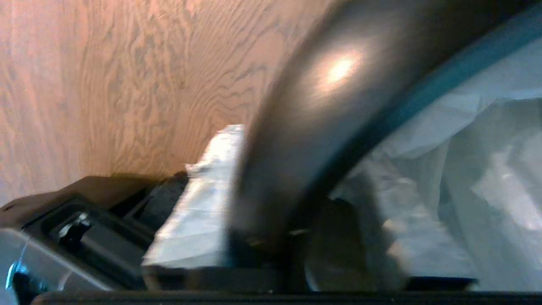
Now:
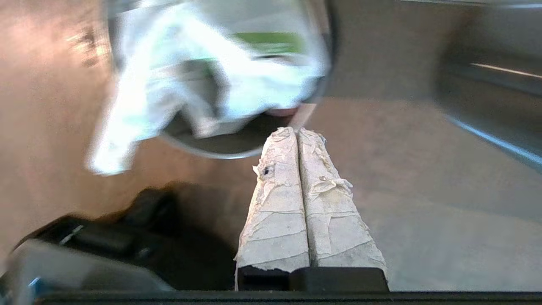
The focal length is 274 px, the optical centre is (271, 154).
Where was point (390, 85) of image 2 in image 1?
out of view
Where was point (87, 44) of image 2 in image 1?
out of view
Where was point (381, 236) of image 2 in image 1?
out of view
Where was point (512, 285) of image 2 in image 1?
out of view
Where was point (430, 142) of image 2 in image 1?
out of view
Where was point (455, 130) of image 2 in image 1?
out of view
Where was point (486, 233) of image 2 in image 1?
out of view
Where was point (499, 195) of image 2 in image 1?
out of view
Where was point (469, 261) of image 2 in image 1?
out of view
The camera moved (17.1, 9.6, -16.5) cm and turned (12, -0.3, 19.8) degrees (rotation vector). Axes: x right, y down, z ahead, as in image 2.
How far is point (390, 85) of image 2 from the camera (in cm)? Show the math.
Same point in image 1: out of view, so can't triangulate
Estimated depth ≈ 50.4 cm
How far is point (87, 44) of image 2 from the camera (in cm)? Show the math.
Same point in image 1: out of view, so can't triangulate
Estimated depth ≈ 57.7 cm
